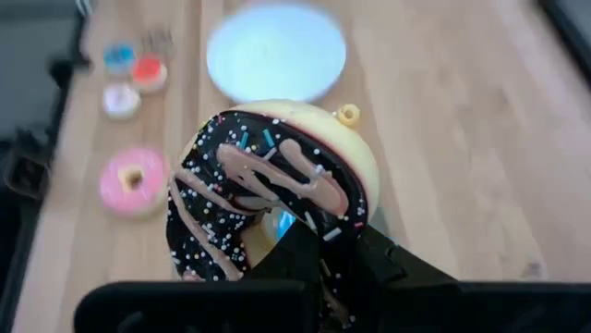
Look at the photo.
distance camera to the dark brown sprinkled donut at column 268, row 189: 0.09 m
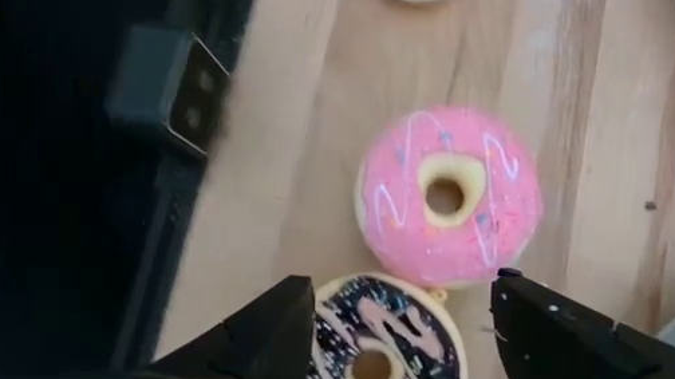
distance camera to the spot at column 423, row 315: 0.17 m
